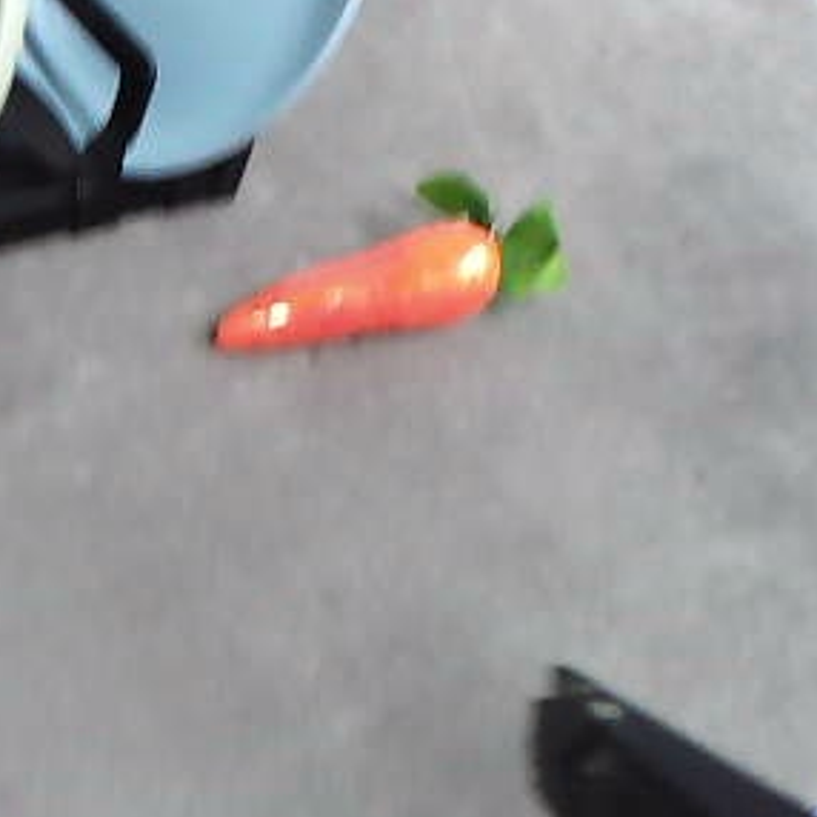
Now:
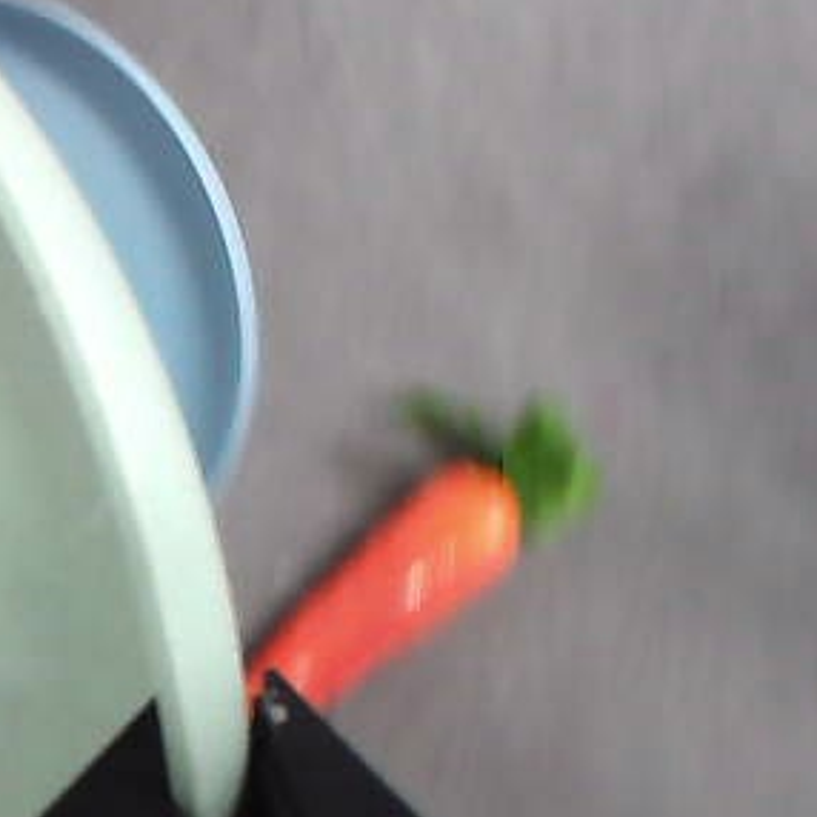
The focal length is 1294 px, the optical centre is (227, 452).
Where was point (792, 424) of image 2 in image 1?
[719, 325]
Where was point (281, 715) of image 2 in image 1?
on the gripper
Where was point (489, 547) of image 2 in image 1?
[463, 277]
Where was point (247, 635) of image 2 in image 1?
[262, 291]
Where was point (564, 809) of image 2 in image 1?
[480, 476]
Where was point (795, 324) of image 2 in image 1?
[737, 271]
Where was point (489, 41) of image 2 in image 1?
[549, 33]
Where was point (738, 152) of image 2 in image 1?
[720, 162]
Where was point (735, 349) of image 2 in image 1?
[687, 268]
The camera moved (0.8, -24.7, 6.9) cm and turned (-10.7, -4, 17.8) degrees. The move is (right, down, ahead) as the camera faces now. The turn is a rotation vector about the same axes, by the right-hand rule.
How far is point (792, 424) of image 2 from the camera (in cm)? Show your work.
Match in image 1: (719, 325)
Lens distortion: small
With the camera's turn undone = (719, 325) rotated by (10.7, 4, -17.8) degrees = (744, -104)
Disparity in y = -104 - 424 = -528 px
Pixels from centre = -104 - 452 = -556 px
Depth = (focal length × move down - pixels from centre × move ahead) / disparity = (1294 × (-24.7) - (-556) × 6.9) / (-528) = (-31961.8 - (-3836.4)) / (-528) = -28125.4 / (-528) = 53.3 cm
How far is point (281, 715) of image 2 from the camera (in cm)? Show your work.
Match in image 1: it moves with the camera, so can't triangulate
Estimated depth ≈ 11.8 cm
